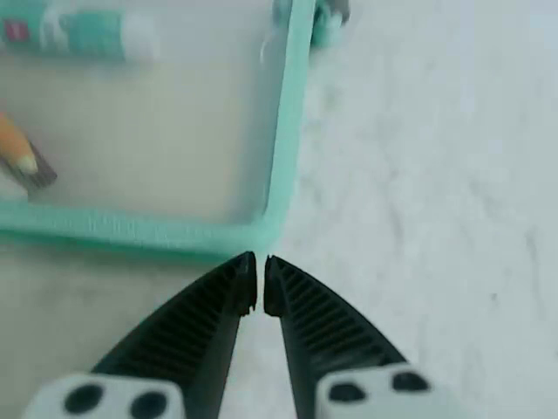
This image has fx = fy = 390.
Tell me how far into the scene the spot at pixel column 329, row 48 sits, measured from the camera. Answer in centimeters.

Looks like 21.1 cm.

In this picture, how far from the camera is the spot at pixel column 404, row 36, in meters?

Depth: 0.216 m.

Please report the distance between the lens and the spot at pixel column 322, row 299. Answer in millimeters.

It's about 112 mm away.

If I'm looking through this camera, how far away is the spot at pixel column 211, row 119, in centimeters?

It's about 18.9 cm away.

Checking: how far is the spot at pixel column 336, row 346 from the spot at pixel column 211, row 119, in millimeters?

About 132 mm.

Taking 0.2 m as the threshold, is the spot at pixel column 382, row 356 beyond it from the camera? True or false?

False

